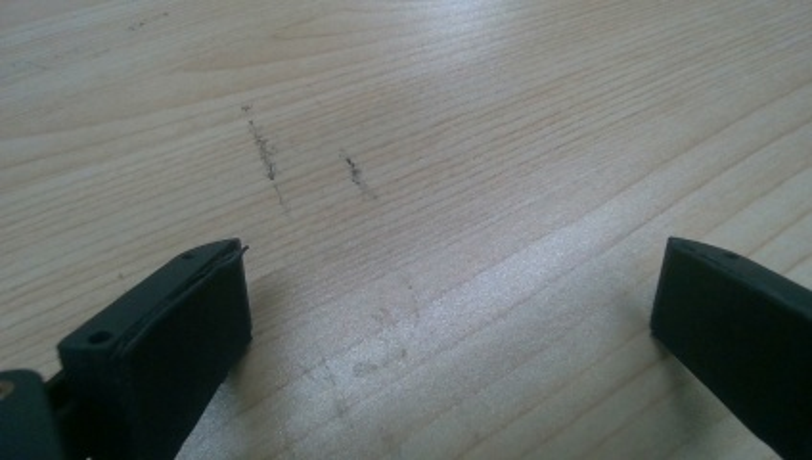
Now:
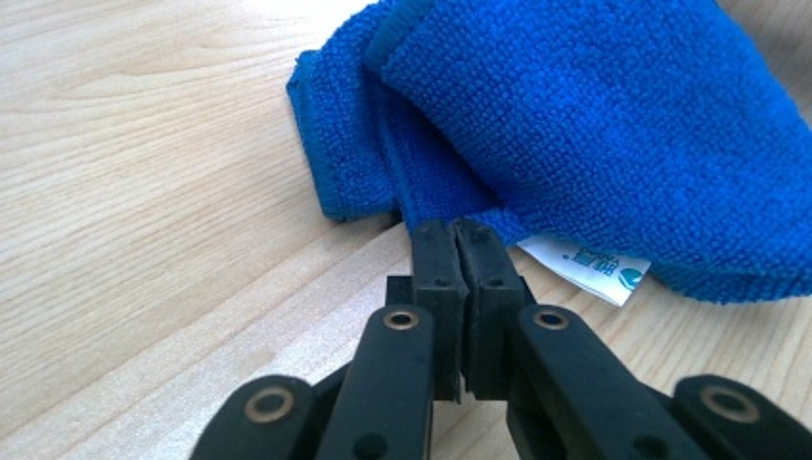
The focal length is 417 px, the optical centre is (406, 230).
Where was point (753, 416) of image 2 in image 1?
on the gripper
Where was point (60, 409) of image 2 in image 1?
[468, 285]
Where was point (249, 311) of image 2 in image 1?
[626, 218]
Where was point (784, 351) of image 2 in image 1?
out of view
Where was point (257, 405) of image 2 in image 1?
on the gripper
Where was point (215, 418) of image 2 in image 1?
on the gripper
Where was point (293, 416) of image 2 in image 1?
on the gripper
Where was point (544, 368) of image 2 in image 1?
on the gripper
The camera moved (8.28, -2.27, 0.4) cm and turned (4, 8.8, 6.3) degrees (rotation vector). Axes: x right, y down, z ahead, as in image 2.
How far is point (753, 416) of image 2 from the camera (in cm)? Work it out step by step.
In image 1: it moves with the camera, so can't triangulate
Depth by eye ≈ 5.3 cm
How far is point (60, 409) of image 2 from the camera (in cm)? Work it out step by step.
In image 1: (468, 285)
Lens distortion: small
With the camera's turn undone = (468, 285) rotated by (-4, -8.8, -6.3) degrees = (411, 310)
Parallax in x = 411 - 60 = 351 px
Pixels from centre = 411 - 406 = 5 px
Depth = (focal length × move right - pixels from centre × move ahead) / parallax = (417 × 8.28 - 5 × 0.4) / 351 = (3452.76 - 2) / 351 = 3450.76 / 351 = 9.8 cm
